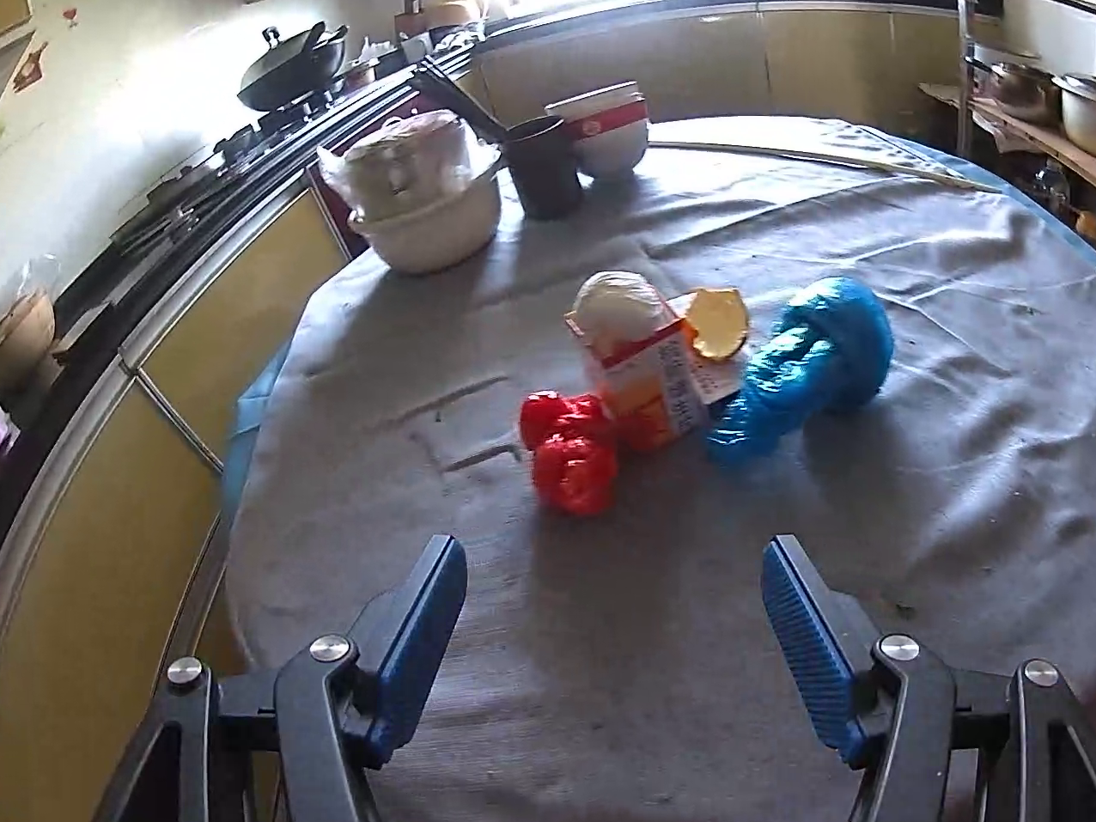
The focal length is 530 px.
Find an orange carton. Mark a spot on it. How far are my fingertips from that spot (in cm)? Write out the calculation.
Where the fingertips would meet: at (608, 545), depth ≈ 13.1 cm
Orange carton: at (646, 386), depth ≈ 27.8 cm
Forward = object depth - fingertip depth = 27.8 - 13.1 = 14.7 cm
Right of the fingertips ≈ 1.9 cm
Down from the fingertips ≈ -4.6 cm
Total distance = sqrt(forward^2 + right^2 + down^2) = sqrt(14.7^2 + 1.9^2 + (-4.6)^2) = 15.5 cm
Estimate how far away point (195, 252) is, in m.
0.467
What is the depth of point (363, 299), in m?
0.542
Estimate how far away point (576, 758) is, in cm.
19.6
